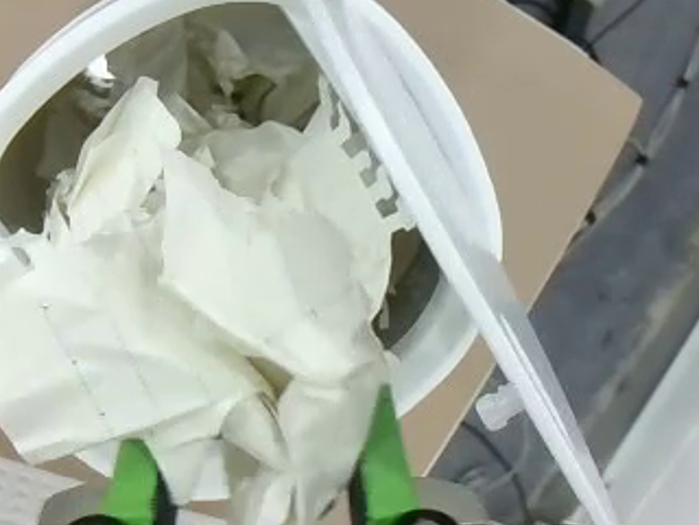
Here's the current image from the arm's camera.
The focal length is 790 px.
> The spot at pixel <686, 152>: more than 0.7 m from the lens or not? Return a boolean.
True
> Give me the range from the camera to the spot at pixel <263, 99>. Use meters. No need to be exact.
Estimated at 0.22 m.
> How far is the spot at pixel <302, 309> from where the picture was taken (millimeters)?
I'd say 131 mm.
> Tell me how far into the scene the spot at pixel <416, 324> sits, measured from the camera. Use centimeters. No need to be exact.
About 21 cm from the camera.
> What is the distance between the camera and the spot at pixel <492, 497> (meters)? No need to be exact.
That's 1.60 m.
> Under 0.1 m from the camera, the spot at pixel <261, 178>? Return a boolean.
False
